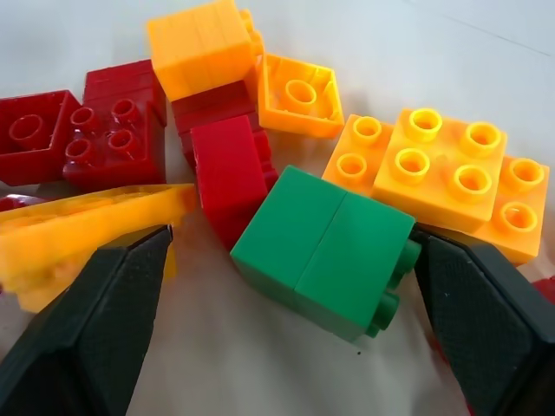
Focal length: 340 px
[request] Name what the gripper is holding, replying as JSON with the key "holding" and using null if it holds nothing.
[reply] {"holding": null}
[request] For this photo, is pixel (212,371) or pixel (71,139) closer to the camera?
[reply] pixel (212,371)
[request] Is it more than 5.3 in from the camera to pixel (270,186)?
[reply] No.
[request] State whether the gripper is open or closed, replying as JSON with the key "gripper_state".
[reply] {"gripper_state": "open"}
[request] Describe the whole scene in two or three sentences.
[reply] Red, yellow-orange and green plastic toy building bricks are scattered on a pale surface. Some of the bricks are stacked together, with the green ones near the middle. Two dark gripper fingers reach in from the bottom left and bottom right.
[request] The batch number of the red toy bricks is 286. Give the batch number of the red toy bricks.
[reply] Batch number 286
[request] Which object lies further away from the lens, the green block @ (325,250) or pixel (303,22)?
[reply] pixel (303,22)
